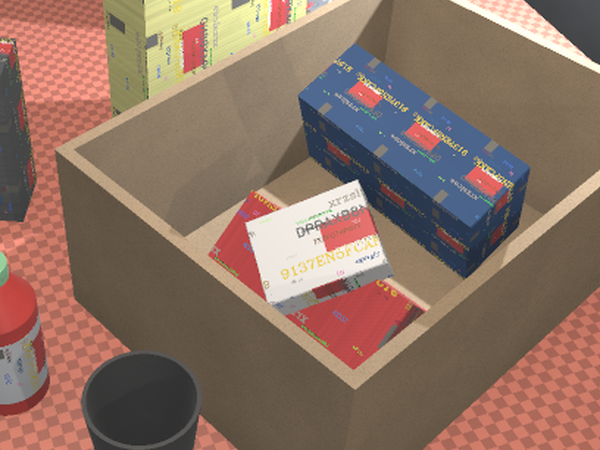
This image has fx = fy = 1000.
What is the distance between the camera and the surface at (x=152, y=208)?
~85.5 centimeters
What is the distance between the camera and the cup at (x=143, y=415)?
~71.6 centimeters
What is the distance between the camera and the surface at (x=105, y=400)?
~68.4 centimeters
